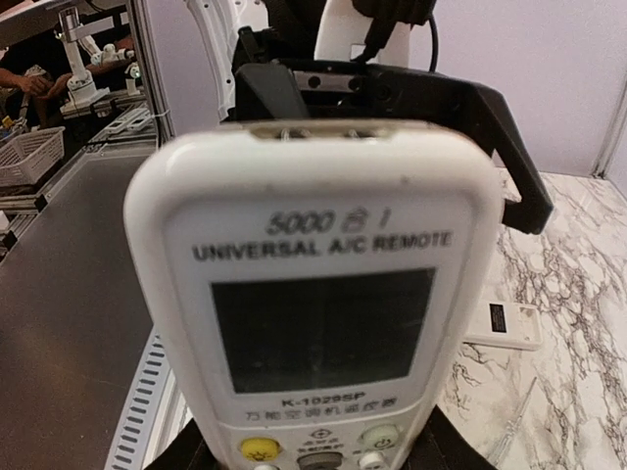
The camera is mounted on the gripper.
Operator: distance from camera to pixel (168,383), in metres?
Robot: Roughly 0.296 m.
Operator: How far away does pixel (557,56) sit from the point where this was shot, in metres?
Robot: About 0.482 m.
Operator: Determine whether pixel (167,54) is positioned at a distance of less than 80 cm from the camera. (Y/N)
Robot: Y
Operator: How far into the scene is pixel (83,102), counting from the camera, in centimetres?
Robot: It's roughly 95.8 cm from the lens.
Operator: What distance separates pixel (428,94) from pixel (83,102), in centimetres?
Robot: About 123.6 cm, straight-line.
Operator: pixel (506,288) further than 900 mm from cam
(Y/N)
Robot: N
